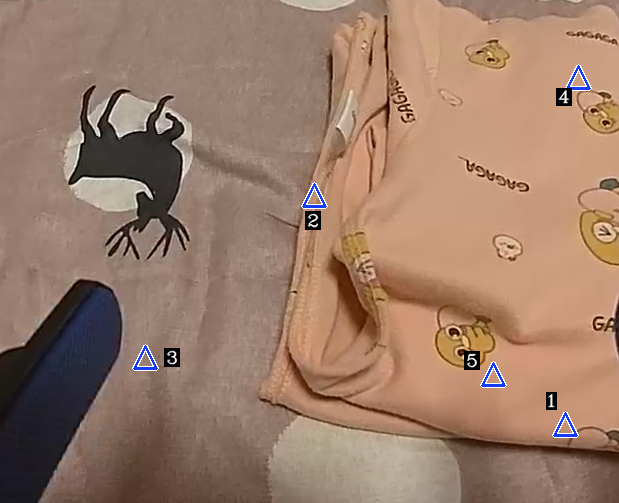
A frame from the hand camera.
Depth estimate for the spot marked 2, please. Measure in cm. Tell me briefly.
From the lens, the spot marked 2 is about 23.1cm away.
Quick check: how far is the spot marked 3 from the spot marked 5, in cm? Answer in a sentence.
The spot marked 3 and the spot marked 5 sit about 12.5cm from each other.
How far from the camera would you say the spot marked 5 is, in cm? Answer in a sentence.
The distance from the camera to the spot marked 5 is 19.9cm.
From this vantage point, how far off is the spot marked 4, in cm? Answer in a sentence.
In this image, the depth of the spot marked 4 is roughly 26.4cm.
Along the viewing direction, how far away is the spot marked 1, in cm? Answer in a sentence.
Relative to the camera, the spot marked 1 sits at a depth of 19.1cm.
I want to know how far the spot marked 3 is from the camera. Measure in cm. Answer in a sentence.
The distance from the camera to the spot marked 3 comes out to 21.4cm.
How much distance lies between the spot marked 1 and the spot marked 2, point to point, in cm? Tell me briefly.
Straight-line distance, the spot marked 1 to the spot marked 2: 12.9cm.
